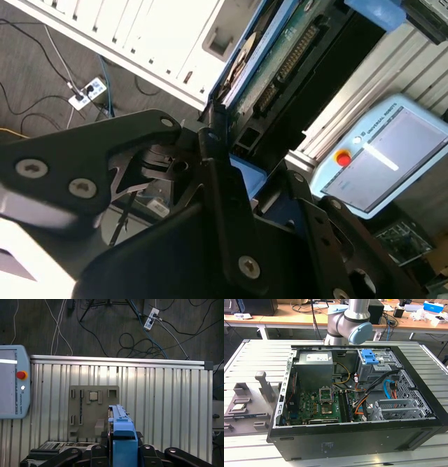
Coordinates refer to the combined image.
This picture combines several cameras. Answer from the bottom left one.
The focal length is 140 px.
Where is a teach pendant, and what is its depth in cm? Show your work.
Location: (11, 383)
Edge pixels: (15, 345), (15, 418)
Apparent size = 418 − 345 = 73 px
Physical size ≈ 29.4 cm
Distance = focal length × physical size / apparent size = 140 × 29.4 / 73 = 56.4 cm
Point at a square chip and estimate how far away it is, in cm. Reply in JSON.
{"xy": [93, 395], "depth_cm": 57.4}
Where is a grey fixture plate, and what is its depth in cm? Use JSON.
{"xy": [82, 414], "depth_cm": 57.7}
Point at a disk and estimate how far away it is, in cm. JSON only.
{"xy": [121, 419], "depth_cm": 13.9}
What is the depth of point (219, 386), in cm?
147.3
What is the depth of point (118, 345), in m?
1.448
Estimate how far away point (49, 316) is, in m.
1.447
